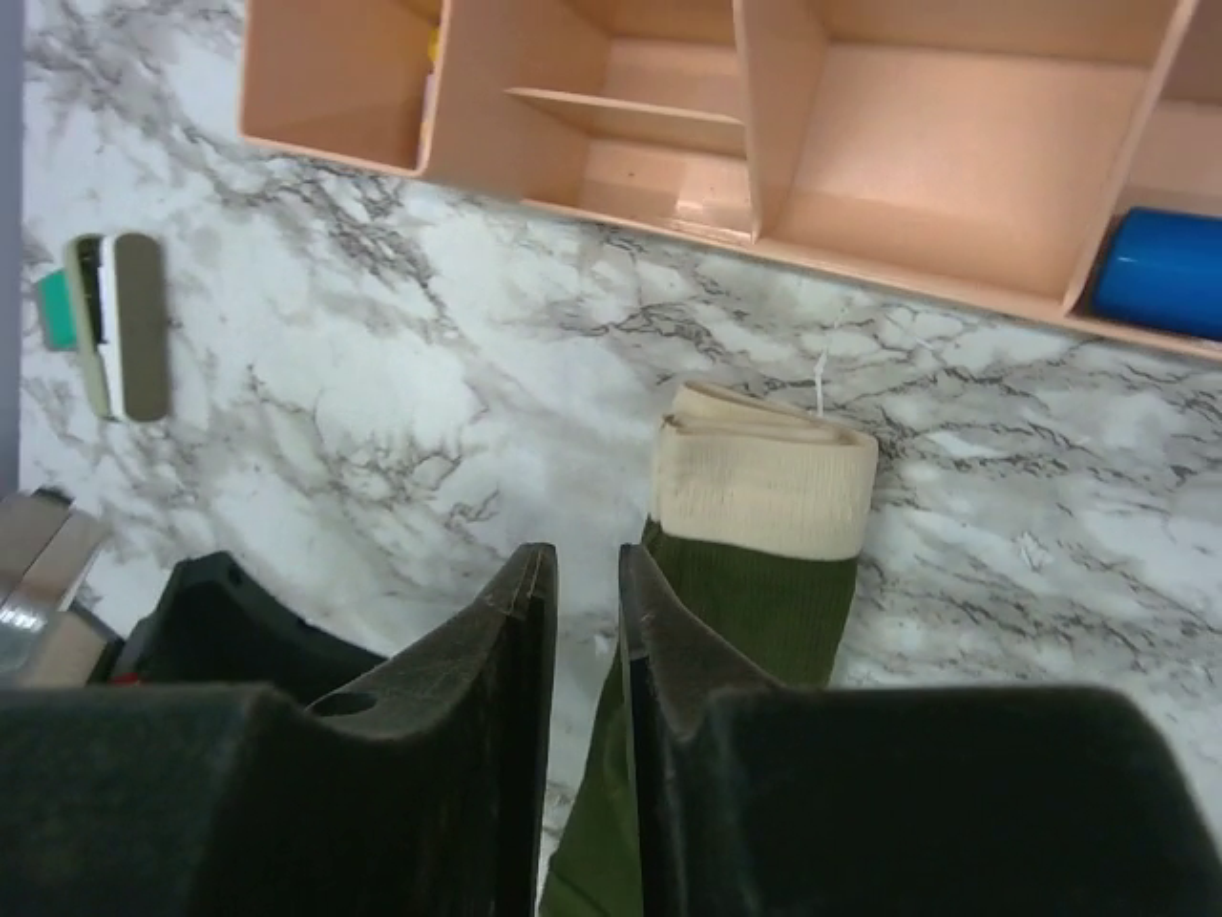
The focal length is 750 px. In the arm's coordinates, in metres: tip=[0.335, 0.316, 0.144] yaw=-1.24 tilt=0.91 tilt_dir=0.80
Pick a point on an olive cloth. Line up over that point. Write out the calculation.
Olive cloth: at (760, 486)
Where the gripper would land: (753, 501)
Error right in the picture ≈ 0.003 m
Error up in the picture ≈ 0.005 m
Picture right, in the arm's axes = (cos(yaw), sin(yaw)) = (cos(-1.24), sin(-1.24)) = (0.325, -0.946)
Picture up, in the arm's axes = (-sin(yaw), cos(yaw)) = (0.946, 0.325)
Move = error right × picture right + error up × picture up = 0.003 × (0.325, -0.946) + 0.005 × (0.946, 0.325) = (0.006, -0.001) m
Target = tip + move = (0.335, 0.316) + (0.006, -0.001) = (0.341, 0.315) m
Length of the move = √(0.006² + (-0.001)²) = 0.006 m
Lined up to begin with (within 0.02 m)? 0.006 < 0.02, so yes
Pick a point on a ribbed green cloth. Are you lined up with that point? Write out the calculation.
Ribbed green cloth: at (778, 606)
Where the gripper would land: (753, 501)
Error right in the picture ≈ 0.005 m
Error up in the picture ≈ -0.035 m
Picture right, in the arm's axes = (cos(yaw), sin(yaw)) = (cos(-1.24), sin(-1.24)) = (0.325, -0.946)
Picture up, in the arm's axes = (-sin(yaw), cos(yaw)) = (0.946, 0.325)
Move = error right × picture right + error up × picture up = 0.005 × (0.325, -0.946) + (-0.035) × (0.946, 0.325) = (-0.031, -0.016) m
Target = tip + move = (0.335, 0.316) + (-0.031, -0.016) = (0.304, 0.300) m
Length of the move = √((-0.031)² + (-0.016)²) = 0.035 m
Lined up (within 0.02 m)? 0.035 ≥ 0.02, so no
